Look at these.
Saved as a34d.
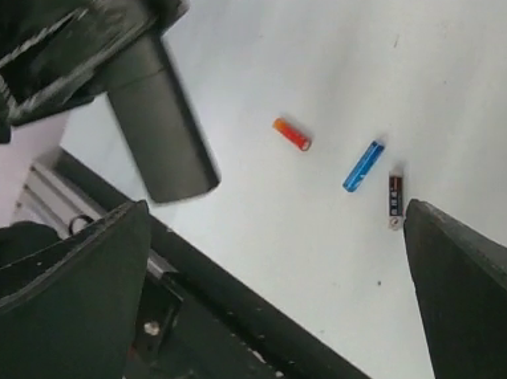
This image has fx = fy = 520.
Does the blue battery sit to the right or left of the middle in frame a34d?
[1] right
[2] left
1
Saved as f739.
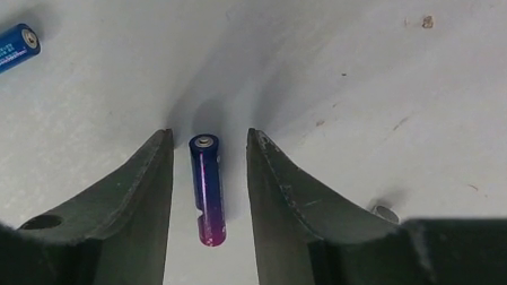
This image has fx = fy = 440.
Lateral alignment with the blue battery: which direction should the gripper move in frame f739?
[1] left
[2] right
1
